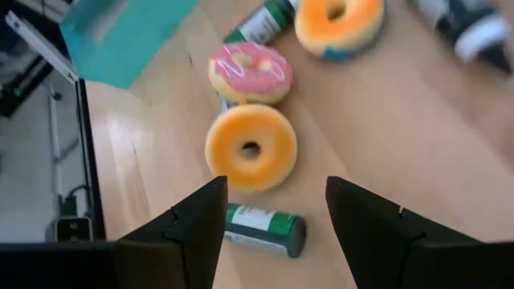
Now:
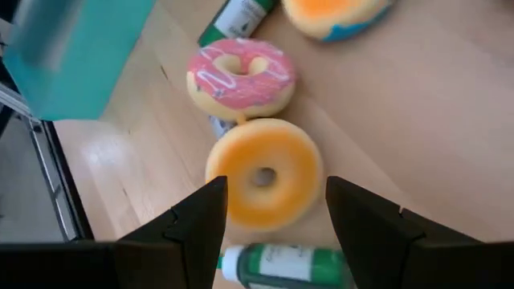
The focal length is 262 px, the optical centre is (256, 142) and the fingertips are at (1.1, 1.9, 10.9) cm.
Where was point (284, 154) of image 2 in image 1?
[268, 134]
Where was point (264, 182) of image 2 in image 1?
[250, 154]
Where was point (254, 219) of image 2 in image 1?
[238, 180]
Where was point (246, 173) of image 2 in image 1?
[236, 143]
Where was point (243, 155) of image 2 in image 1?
[237, 127]
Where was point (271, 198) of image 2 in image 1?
[253, 167]
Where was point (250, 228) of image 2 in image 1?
[233, 186]
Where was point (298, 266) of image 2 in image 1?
[261, 221]
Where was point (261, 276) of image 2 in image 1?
[233, 225]
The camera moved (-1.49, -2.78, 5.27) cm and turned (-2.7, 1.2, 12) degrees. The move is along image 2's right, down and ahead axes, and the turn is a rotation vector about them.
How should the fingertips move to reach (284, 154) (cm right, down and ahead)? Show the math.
Same point in image 1: (268, 134)
Lens distortion: small
Corrected for the turn = (268, 134) rotated by (2.7, -1.2, -12) degrees = (259, 120)
Parallax in y = 120 - 154 = -34 px
Pixels from centre = 120 - 142 = -22 px
Depth = (focal length * move down - pixels from centre * move ahead) / parallax = (262 * (-2.78) - (-22) * 5.27) / (-34) = (-728.36 - (-115.94)) / (-34) = -612.42 / (-34) = 18.0 cm
Right of the camera = (x - centre x) * depth / focal length = (284 - 256) * 18.0 / 262 = 1.9 cm
Down from the camera = (y - centre y) * depth / focal length = (154 - 142) * 18.0 / 262 = 0.8 cm
From the fingertips = (right, down, depth) - fingertips = (1.9, 0.8, 18.0) - (1.1, 1.9, 10.9) = (0.8, -1.1, 7.1) cm
Between the fingers? no
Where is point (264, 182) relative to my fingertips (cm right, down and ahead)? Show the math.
Same point in image 1: (250, 154)
Lens distortion: small
Corrected for the turn = (250, 154) rotated by (2.7, -1.2, -12) degrees = (246, 143)
Parallax in y = 143 - 182 = -39 px
Pixels from centre = 143 - 142 = 1 px
Depth = (focal length * move down - pixels from centre * move ahead) / parallax = (262 * (-2.78) - 1 * 5.27) / (-39) = (-728.36 - 5.27) / (-39) = -733.63 / (-39) = 18.8 cm
Right of the camera = (x - centre x) * depth / focal length = (264 - 256) * 18.8 / 262 = 0.6 cm
Down from the camera = (y - centre y) * depth / focal length = (182 - 142) * 18.8 / 262 = 2.9 cm
From the fingertips = (right, down, depth) - fingertips = (0.6, 2.9, 18.8) - (1.1, 1.9, 10.9) = (-0.5, 1.0, 7.9) cm
Between the fingers? no
